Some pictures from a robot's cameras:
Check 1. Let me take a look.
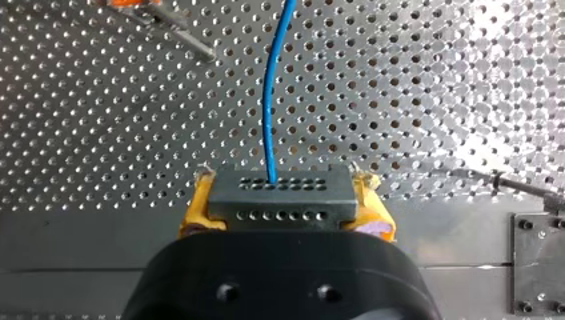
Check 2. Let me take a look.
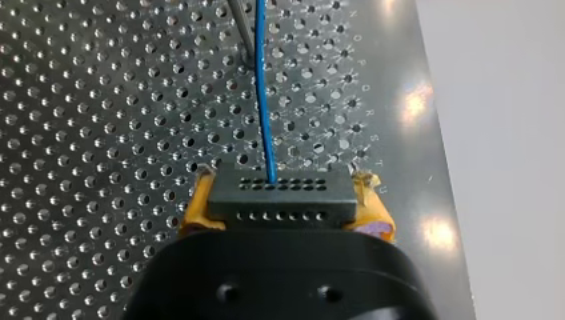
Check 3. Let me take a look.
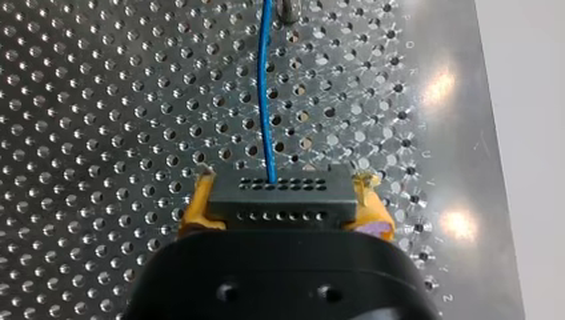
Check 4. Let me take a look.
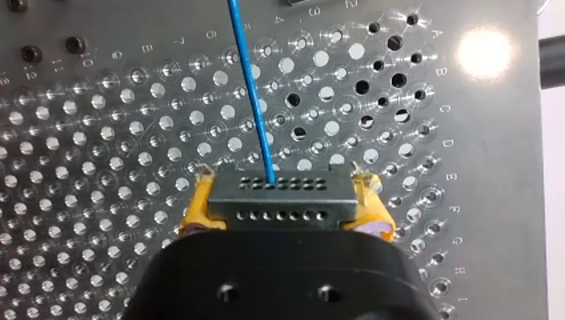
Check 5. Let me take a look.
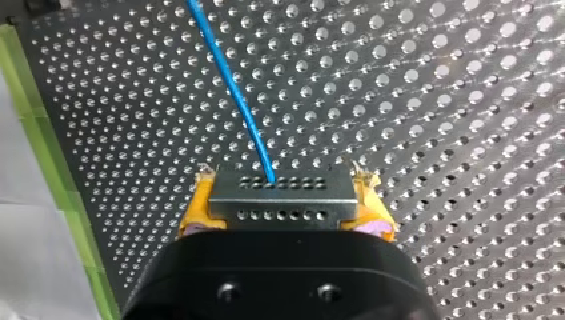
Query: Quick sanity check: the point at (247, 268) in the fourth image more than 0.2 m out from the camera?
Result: No
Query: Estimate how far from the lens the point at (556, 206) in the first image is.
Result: The scene depth at the point at (556, 206) in the first image is 0.266 m.
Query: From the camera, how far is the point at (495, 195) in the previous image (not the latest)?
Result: From where the picture was taken, the point at (495, 195) in the previous image (not the latest) is about 0.233 m away.
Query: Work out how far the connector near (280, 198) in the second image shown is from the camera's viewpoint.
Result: The connector near (280, 198) in the second image shown is at a depth of 0.115 m.
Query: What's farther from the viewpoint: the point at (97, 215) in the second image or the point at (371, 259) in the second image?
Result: Of the two, the point at (97, 215) in the second image and the point at (371, 259) in the second image, the farther is the point at (97, 215) in the second image.
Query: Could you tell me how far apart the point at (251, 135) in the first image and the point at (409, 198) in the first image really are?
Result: The point at (409, 198) in the first image lies at a distance from the point at (251, 135) in the first image of about 0.169 m.
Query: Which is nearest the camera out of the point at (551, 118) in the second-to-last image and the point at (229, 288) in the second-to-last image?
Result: Of the point at (229, 288) in the second-to-last image and the point at (551, 118) in the second-to-last image, the one nearer the lens is the point at (229, 288) in the second-to-last image.
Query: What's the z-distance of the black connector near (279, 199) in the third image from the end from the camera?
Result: Looking through the camera, the black connector near (279, 199) in the third image from the end is about 0.114 m away.
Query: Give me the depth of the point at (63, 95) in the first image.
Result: The range from the camera to the point at (63, 95) in the first image is 0.423 m.
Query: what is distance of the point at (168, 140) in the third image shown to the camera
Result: Seen from the camera, the point at (168, 140) in the third image shown lies at a depth of 0.299 m.
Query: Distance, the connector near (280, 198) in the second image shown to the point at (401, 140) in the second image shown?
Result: The direct distance between the connector near (280, 198) in the second image shown and the point at (401, 140) in the second image shown works out to 0.214 m.
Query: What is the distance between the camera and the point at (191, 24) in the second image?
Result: Relative to the camera, the point at (191, 24) in the second image sits at a depth of 0.323 m.
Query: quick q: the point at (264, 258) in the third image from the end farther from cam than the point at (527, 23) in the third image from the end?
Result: No
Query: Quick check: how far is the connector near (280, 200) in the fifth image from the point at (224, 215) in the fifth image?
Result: The straight-line distance between the connector near (280, 200) in the fifth image and the point at (224, 215) in the fifth image is 0.018 m.
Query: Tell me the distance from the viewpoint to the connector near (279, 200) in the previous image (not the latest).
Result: Measured from the camera, the connector near (279, 200) in the previous image (not the latest) is 0.116 m away.
